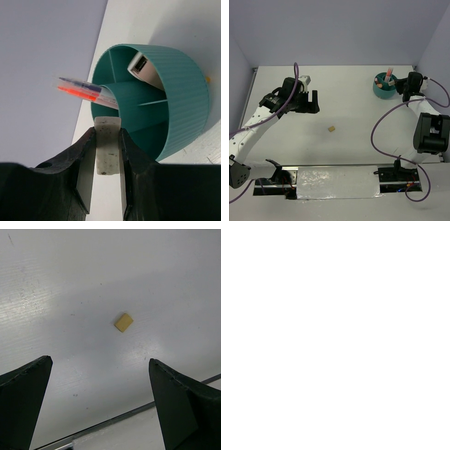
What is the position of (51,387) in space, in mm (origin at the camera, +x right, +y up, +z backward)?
(-114, -93, -345)

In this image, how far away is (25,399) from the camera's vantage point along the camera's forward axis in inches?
4.07

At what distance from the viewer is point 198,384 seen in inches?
3.61

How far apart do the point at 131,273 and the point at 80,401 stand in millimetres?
274

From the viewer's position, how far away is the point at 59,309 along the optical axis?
32.3 centimetres

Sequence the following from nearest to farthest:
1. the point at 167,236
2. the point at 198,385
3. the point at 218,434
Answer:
1. the point at 218,434
2. the point at 198,385
3. the point at 167,236

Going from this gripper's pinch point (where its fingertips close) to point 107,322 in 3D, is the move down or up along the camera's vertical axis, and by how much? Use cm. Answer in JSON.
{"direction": "up", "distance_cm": 5.1}

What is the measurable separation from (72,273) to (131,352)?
0.19 metres

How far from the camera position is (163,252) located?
35.8 cm

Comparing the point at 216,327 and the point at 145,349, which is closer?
the point at 145,349

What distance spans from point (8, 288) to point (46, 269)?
7.2 cm

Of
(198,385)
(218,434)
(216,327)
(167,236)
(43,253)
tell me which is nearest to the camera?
(218,434)

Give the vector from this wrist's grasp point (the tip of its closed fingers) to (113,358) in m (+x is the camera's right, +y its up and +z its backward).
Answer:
(0.014, -0.021, -0.220)

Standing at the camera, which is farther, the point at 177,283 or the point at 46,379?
the point at 177,283

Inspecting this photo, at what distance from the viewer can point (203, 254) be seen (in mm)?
384

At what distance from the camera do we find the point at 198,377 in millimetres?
443

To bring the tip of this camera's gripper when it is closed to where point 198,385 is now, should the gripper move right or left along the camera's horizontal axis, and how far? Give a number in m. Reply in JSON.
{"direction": "right", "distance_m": 0.053}

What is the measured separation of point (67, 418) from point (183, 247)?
419mm

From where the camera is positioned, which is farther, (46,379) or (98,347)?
(98,347)

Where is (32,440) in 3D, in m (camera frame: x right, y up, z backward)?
(-0.157, -0.203, -0.354)

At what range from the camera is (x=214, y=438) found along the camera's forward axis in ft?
0.21

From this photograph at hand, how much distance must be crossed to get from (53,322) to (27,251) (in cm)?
12.3

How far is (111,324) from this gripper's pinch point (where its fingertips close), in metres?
0.21

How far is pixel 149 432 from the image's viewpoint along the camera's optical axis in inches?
16.75

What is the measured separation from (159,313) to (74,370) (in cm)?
20.9

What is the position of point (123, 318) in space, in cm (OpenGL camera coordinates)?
(2.4, 4.1, -35.0)

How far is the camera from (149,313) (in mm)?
374
